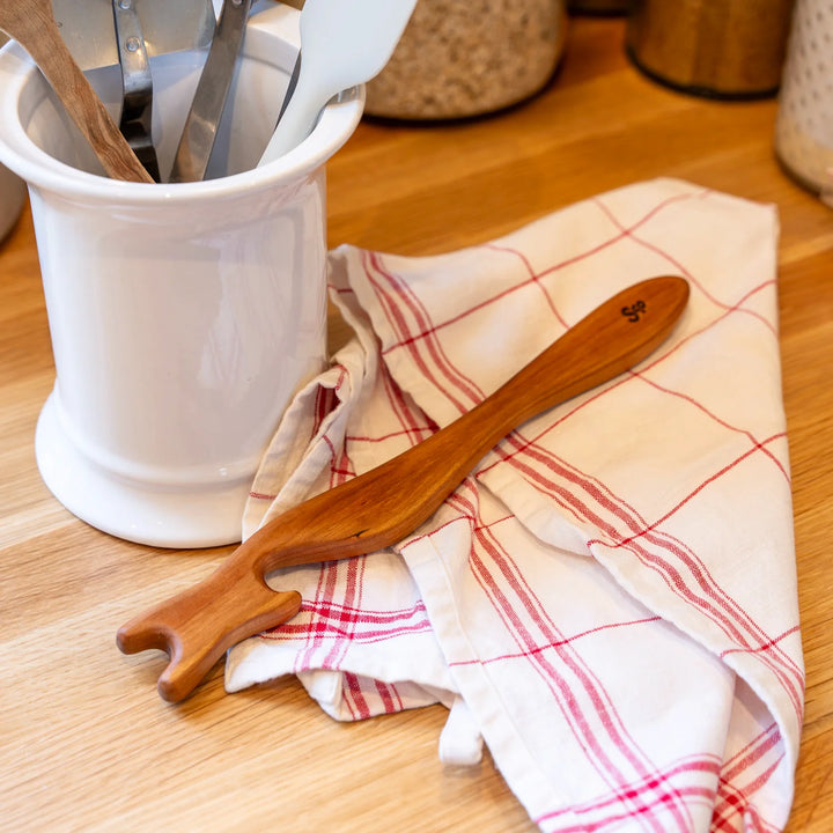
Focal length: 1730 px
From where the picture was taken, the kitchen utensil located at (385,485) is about 79.5 cm away.
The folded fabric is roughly 27.9 cm across.
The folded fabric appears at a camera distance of 78.6 cm.
